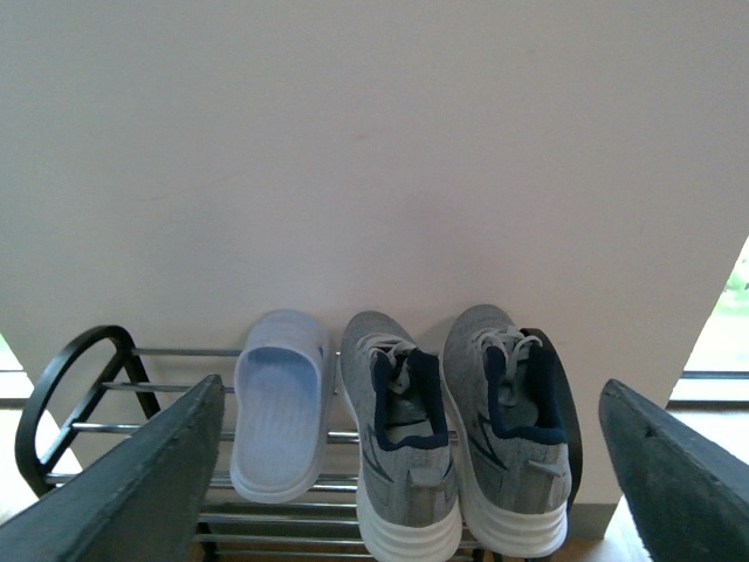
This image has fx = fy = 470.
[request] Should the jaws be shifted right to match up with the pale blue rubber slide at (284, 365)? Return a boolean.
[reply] false
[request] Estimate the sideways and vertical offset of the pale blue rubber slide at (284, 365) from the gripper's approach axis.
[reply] 10.1 cm left, 23.9 cm down.
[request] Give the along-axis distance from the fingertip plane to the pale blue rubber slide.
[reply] Roughly 29.6 cm.
